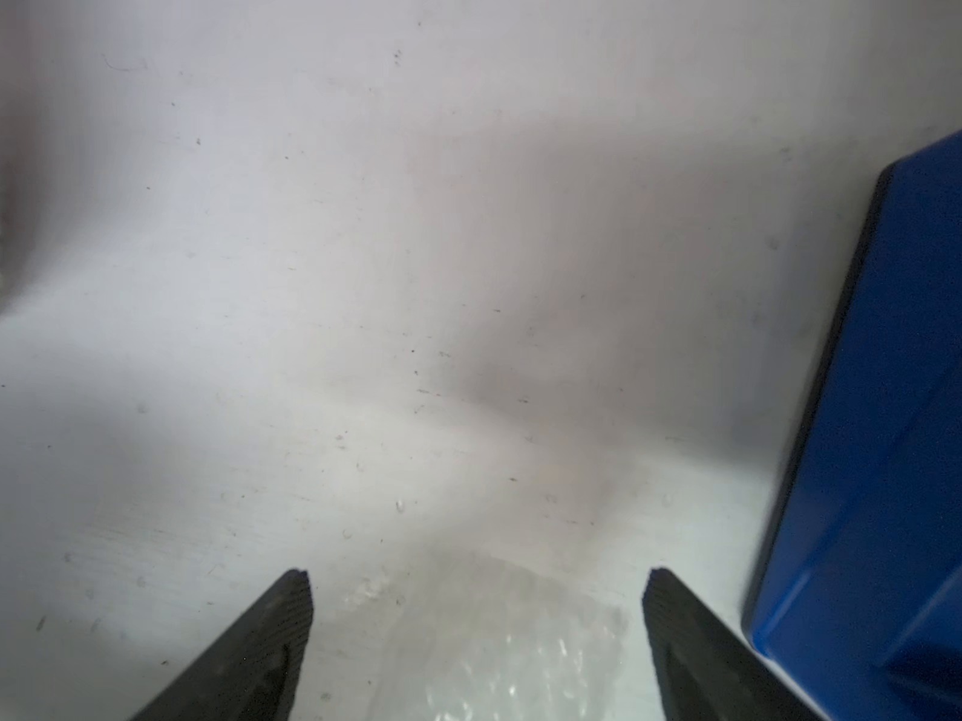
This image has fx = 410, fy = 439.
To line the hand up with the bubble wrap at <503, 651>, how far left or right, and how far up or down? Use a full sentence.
Aligning the claw with the bubble wrap at <503, 651> in the gripper's frame takes 0.009 m right and 0.070 m down.
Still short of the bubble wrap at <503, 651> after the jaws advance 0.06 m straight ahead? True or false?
False.
